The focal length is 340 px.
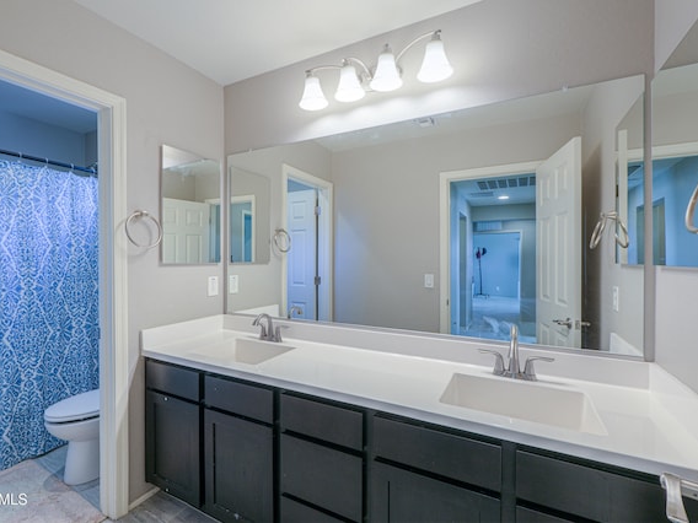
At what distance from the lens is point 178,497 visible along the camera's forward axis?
66.3 inches

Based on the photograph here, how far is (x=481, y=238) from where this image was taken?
1.62 meters

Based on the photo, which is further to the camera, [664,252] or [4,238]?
[4,238]

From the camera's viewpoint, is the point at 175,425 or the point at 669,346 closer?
the point at 669,346

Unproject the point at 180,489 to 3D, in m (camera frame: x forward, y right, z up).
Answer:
(1.67, -0.85, -1.14)

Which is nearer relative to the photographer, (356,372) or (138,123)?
(356,372)

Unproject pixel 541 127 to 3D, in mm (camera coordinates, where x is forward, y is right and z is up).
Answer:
(1482, 805, 567)

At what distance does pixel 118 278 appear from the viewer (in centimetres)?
165

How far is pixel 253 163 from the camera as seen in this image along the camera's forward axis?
7.09ft

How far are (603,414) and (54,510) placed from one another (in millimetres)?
2539

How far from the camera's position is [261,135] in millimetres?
2133

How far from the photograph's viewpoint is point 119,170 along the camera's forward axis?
165cm

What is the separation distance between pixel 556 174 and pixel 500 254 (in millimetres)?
391

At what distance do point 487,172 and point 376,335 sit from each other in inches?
37.4

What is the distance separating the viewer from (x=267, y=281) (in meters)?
2.14

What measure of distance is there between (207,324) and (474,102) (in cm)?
193

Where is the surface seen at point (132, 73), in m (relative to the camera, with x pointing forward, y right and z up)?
(1.72, -1.13, 0.98)

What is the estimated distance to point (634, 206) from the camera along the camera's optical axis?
4.31 feet

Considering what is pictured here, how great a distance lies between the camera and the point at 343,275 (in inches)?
76.8

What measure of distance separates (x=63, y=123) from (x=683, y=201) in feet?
12.9

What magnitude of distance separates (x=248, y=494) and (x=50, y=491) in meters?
1.33

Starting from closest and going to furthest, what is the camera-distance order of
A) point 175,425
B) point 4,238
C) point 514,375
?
point 514,375
point 175,425
point 4,238

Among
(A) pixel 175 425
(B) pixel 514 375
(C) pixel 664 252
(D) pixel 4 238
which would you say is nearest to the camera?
(C) pixel 664 252
